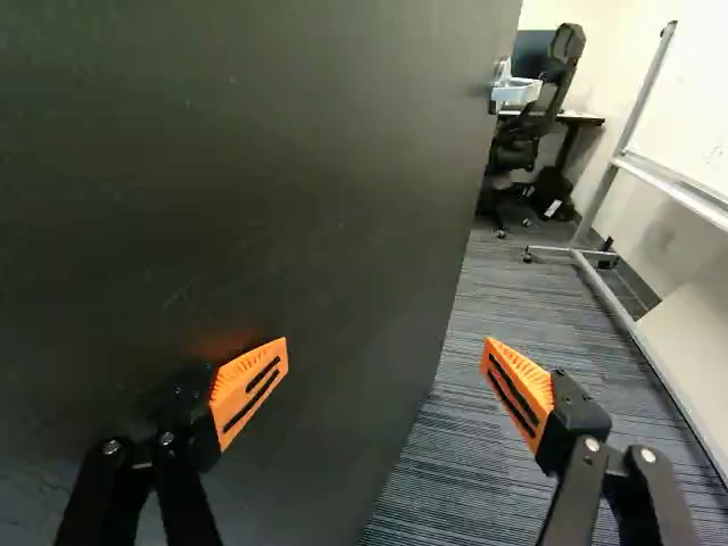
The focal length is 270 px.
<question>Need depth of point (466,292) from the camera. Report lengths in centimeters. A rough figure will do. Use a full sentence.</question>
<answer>The distance between the lens and point (466,292) is 160 cm.</answer>
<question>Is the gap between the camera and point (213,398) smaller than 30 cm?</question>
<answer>yes</answer>
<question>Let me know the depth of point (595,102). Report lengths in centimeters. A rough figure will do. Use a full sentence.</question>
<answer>Point (595,102) is at a depth of 221 cm.</answer>
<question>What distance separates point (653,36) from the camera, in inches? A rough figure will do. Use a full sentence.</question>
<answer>In this image, the depth of point (653,36) is roughly 63 in.</answer>
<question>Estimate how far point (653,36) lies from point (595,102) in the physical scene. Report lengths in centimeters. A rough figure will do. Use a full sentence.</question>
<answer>Between point (595,102) and point (653,36), the distance is 61 cm.</answer>
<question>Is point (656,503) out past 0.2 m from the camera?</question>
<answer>no</answer>
